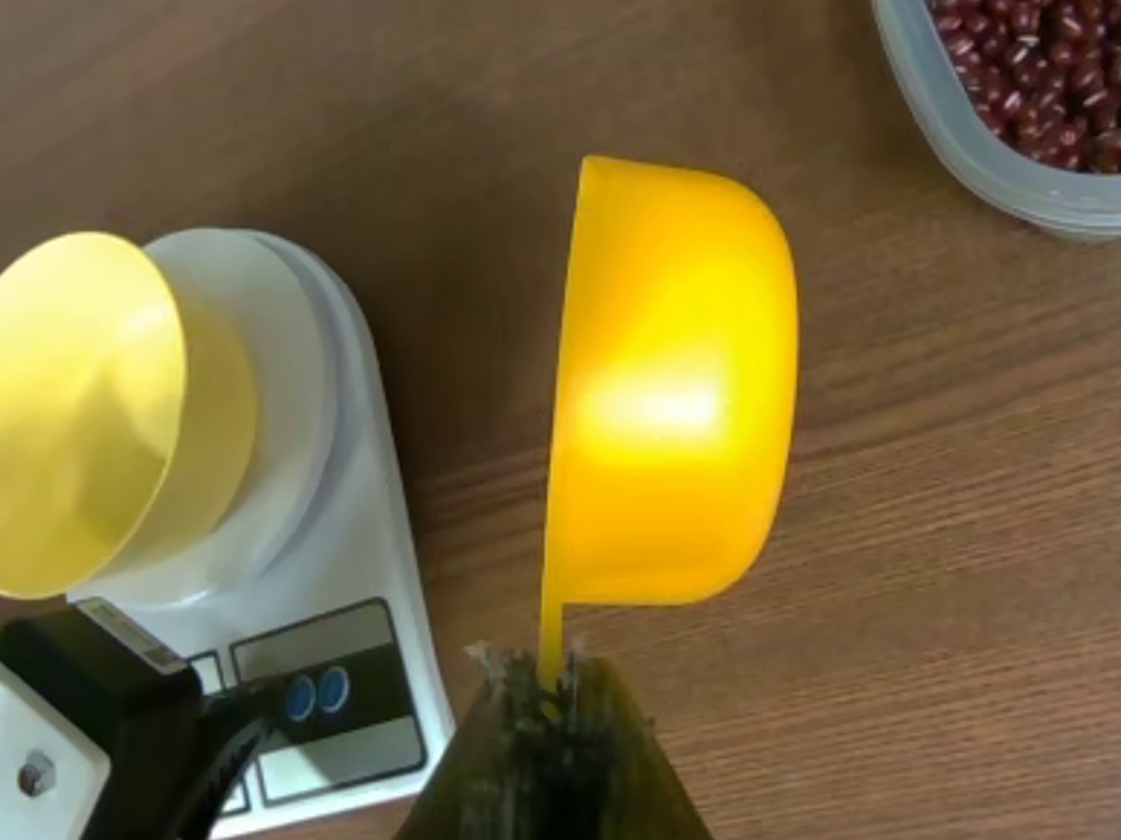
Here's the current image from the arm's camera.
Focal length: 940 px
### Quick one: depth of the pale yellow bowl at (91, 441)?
approximately 350 mm

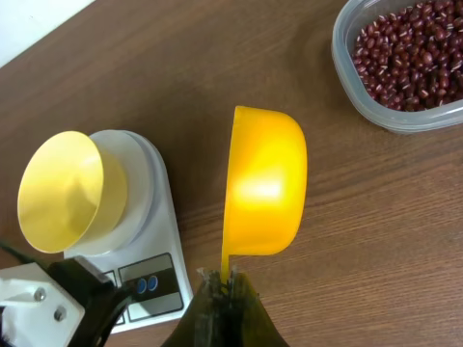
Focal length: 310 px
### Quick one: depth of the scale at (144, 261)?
approximately 317 mm

